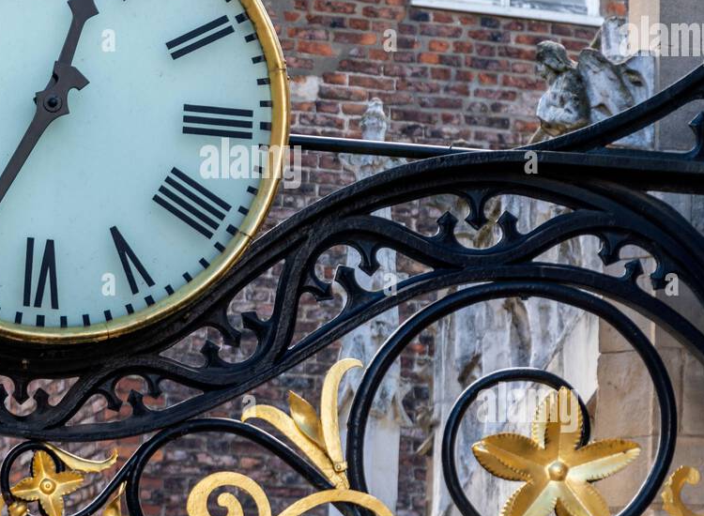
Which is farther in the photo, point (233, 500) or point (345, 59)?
point (345, 59)

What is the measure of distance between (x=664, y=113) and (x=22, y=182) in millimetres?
1647

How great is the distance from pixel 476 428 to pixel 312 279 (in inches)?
168

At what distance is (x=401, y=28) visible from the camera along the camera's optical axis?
16.5 m

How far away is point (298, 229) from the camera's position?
6730 millimetres

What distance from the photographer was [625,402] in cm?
773

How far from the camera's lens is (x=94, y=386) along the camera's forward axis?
6.56 metres

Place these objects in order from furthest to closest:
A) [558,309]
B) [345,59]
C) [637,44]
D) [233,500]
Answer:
[345,59] → [558,309] → [637,44] → [233,500]

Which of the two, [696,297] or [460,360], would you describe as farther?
[460,360]

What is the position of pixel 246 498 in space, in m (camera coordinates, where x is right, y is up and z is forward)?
(-0.56, -1.28, 15.02)

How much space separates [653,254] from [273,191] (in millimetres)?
1006

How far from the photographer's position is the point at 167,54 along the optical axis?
6707 mm

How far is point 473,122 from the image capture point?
16368 millimetres

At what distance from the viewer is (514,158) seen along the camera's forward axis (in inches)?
269

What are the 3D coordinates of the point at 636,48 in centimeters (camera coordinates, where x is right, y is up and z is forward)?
(78, 58, 777)

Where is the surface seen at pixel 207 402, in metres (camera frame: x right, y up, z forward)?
(-0.34, -0.34, 6.56)

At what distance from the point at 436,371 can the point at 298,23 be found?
5355mm

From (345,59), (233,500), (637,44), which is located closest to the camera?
(233,500)

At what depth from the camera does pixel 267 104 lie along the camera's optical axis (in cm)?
669

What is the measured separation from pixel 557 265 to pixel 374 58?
31.0ft

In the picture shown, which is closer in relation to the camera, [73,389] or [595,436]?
[73,389]

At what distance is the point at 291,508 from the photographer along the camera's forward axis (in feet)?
21.5

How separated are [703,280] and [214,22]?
4.53ft
